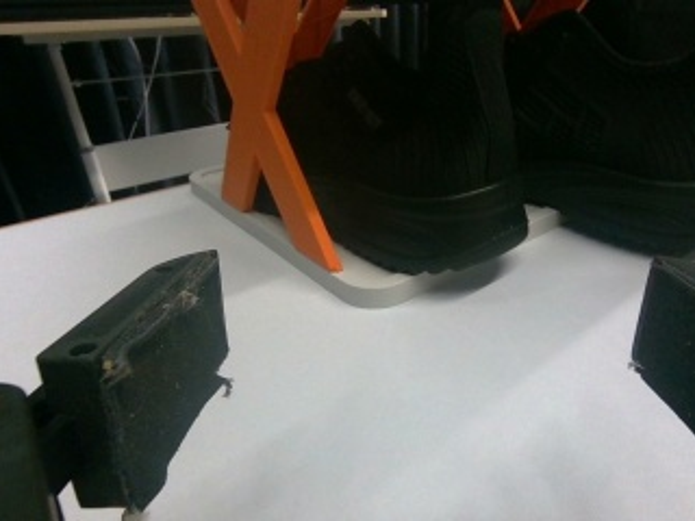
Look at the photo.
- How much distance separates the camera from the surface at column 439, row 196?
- Looking through the camera, the surface at column 439, row 196 is about 22.2 centimetres away.
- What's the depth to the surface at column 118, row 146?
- The surface at column 118, row 146 has a depth from the camera of 160.7 centimetres.
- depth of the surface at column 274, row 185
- The z-distance from the camera to the surface at column 274, row 185 is 26.6 centimetres.
